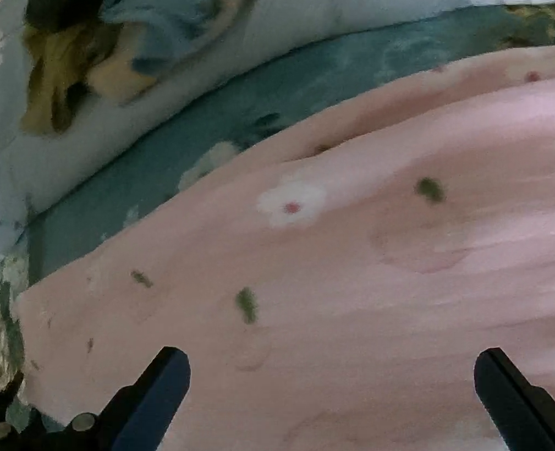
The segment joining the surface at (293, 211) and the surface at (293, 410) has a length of 10 centimetres.
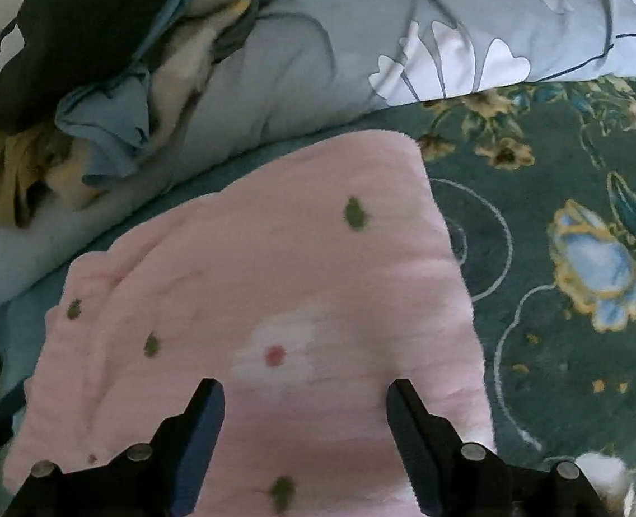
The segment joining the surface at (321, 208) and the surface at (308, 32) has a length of 18 centimetres.
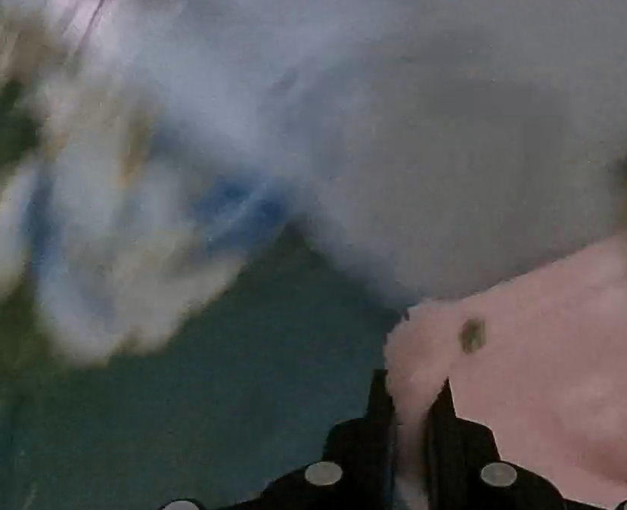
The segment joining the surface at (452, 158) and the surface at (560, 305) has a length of 9 centimetres.
